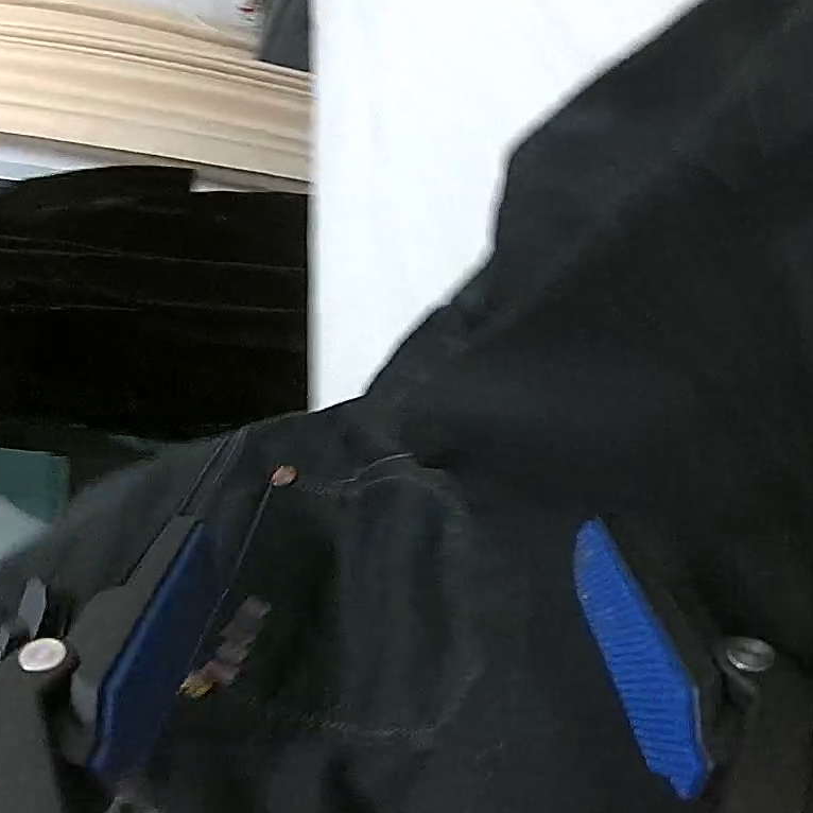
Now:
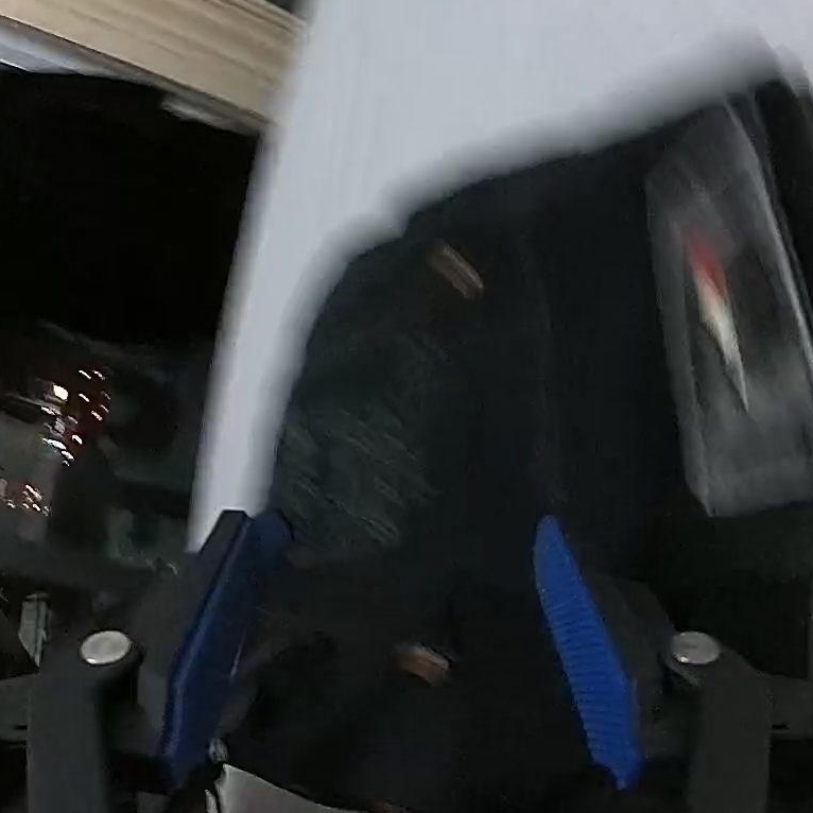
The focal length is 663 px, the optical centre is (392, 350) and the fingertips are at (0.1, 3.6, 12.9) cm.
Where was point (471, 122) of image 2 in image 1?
[519, 104]
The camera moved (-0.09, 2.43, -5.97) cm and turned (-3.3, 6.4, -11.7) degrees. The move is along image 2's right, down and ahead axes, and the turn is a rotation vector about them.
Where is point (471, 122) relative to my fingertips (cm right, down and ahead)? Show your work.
In image 1: (519, 104)
Lens distortion: too large to triangulate
Depth ~ 33.2 cm
Right of the camera ~ 4.2 cm
Down from the camera ~ -12.0 cm
From the fingertips = (right, down, depth) - fingertips = (4.2, -12.0, 33.2) - (0.1, 3.6, 12.9) = (4.1, -15.6, 20.3) cm
Between the fingers? no
